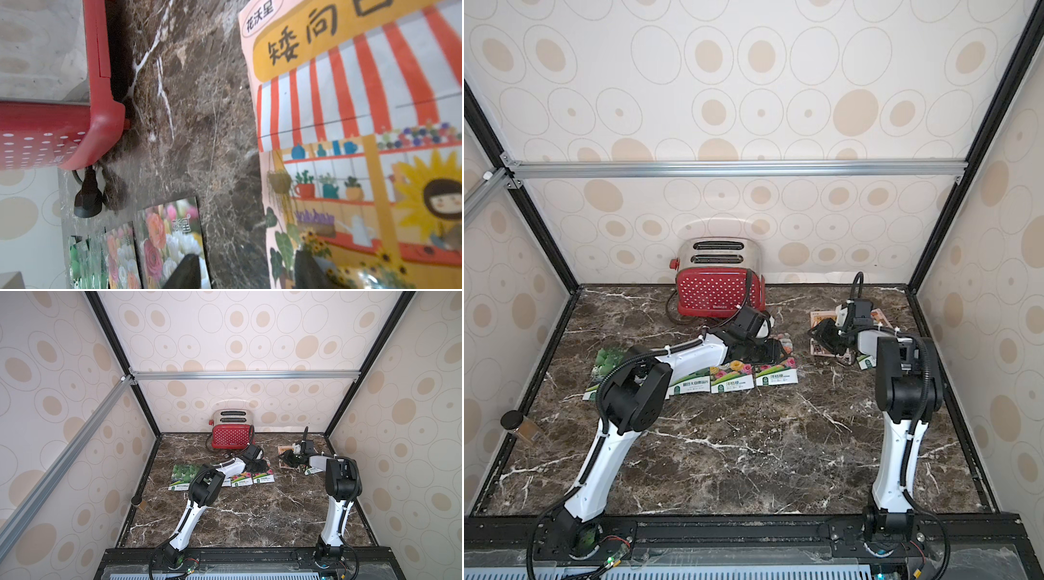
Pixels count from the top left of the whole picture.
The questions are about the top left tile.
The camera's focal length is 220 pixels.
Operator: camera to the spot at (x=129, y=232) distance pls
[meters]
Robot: Approx. 0.264 meters
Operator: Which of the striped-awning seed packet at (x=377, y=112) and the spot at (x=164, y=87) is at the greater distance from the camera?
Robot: The spot at (x=164, y=87)
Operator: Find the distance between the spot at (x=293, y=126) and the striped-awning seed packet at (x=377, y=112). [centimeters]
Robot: Approx. 3.2 centimeters
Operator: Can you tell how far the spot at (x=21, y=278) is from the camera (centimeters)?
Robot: Approx. 15.7 centimeters
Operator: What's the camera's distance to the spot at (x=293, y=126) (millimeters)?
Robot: Approx. 95 millimeters
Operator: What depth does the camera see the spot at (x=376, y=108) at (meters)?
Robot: Approx. 0.070 meters
